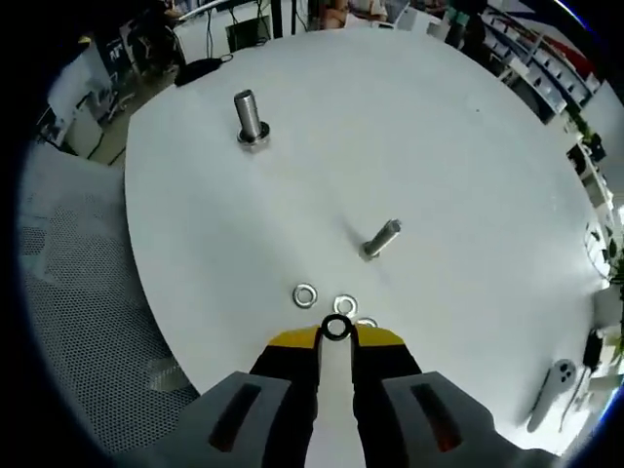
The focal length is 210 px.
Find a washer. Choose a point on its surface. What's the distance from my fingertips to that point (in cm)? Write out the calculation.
Where the fingertips would meet: pixel (343, 319), depth: about 12.8 cm
Washer: pixel (304, 304), depth: about 15.1 cm
Forward = object depth - fingertip depth = 15.1 - 12.8 = 2.3 cm
Right of the fingertips: about -2.8 cm
Down from the fingertips: about -0.2 cm
Straight-line distance = sqrt(forward^2 + right^2 + down^2) = sqrt(2.3^2 + (-2.8)^2 + (-0.2)^2) = 3.6 cm
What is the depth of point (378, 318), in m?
0.151
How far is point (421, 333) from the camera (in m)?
0.147
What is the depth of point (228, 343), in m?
0.136
